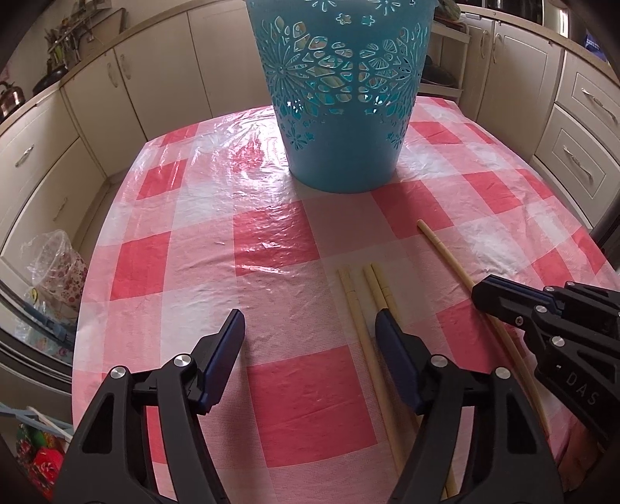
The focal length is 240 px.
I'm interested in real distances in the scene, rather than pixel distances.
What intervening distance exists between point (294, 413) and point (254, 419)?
2.0cm

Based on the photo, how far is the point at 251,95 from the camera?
87.1 centimetres

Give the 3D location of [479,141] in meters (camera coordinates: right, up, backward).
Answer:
(0.236, 0.152, -0.239)

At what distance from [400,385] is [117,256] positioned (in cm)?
21.8

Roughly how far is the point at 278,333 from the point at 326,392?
41 millimetres

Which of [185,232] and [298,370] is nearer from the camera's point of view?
[298,370]

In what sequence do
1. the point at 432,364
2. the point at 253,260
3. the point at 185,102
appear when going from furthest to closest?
1. the point at 185,102
2. the point at 253,260
3. the point at 432,364

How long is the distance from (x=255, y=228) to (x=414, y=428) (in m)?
0.161

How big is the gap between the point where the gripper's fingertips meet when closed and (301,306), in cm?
0.6

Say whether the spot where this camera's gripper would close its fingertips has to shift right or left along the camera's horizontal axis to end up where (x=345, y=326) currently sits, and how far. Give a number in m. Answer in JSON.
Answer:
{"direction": "right", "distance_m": 0.020}

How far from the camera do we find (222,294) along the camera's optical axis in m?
0.138

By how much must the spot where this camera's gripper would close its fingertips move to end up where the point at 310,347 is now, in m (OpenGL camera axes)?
(0.001, -0.015, 0.013)

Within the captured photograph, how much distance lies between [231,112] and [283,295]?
1077 mm

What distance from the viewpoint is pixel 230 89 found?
0.822m

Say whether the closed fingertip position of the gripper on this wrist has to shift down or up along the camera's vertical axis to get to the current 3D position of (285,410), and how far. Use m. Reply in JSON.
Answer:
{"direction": "down", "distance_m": 0.043}

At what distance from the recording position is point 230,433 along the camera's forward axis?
0.293ft

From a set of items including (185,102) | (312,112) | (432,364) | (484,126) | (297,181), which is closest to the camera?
(432,364)

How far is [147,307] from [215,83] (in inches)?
41.01

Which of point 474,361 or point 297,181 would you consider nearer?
point 474,361

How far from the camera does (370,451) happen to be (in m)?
0.081

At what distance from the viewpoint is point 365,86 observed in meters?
0.108

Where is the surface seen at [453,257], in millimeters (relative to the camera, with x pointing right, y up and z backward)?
(99, -4, -141)

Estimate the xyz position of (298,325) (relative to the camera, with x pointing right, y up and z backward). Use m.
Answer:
(-0.005, -0.040, -0.125)

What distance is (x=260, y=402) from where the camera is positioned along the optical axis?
100mm

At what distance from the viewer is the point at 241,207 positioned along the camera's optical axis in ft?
0.594

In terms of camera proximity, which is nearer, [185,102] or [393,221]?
[393,221]

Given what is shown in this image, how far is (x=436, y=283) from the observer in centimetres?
13.3
